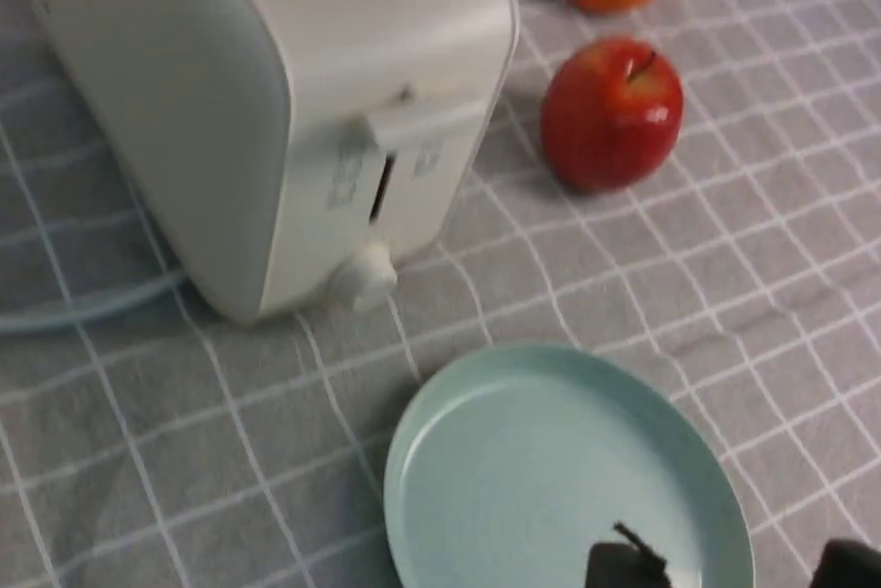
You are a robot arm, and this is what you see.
Is the apple seen at (611, 106) more than 15 centimetres wide, edge to edge? Reply YES or NO.
NO
How far is the toaster from where the picture was taken? Use cm. Say it as you would aloud.
Thirty-one centimetres
What is the true 3D distance from the plate seen at (544, 452) to the apple seen at (611, 106)? Use cm. Say it as you would aloud.
Nineteen centimetres
Camera-to-plate range? Use cm. Say it as you would aloud.
Forty-six centimetres
